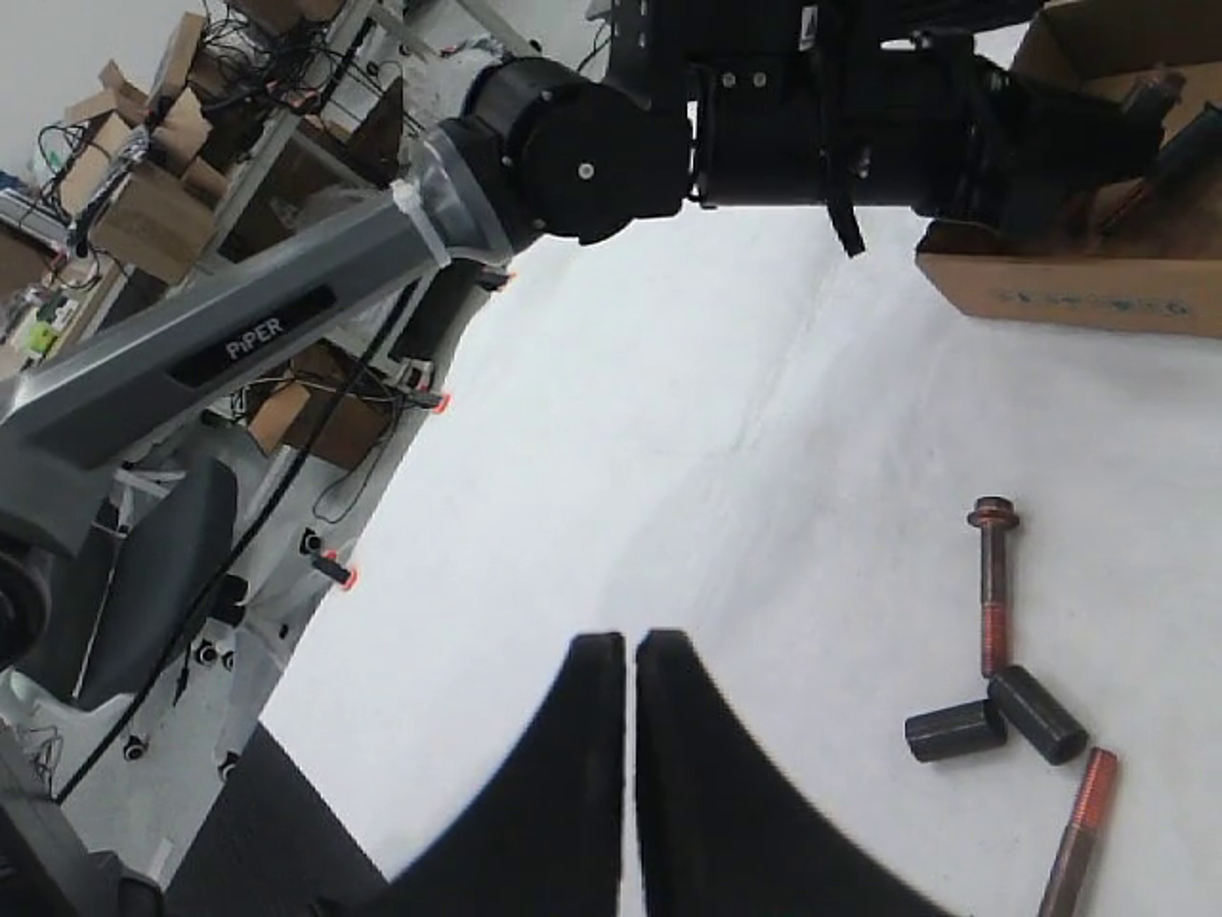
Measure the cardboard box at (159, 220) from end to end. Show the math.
Actual span ≈ 20.0 cm
Endpoints: (132, 262), (182, 187)
Apparent span = √((182 - 132)² + (262 - 187)²) = 90 px
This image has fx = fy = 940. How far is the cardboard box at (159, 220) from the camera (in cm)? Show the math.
Distance = focal length × actual span / apparent span = 940 × 20.0 / 90 = 208.9 cm
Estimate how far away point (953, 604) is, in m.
0.404
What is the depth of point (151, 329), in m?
0.349
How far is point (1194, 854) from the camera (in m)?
0.304
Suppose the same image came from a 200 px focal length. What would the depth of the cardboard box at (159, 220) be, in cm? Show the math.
Distance = focal length × actual span / apparent span = 200 × 20.0 / 90 = 44.4 cm
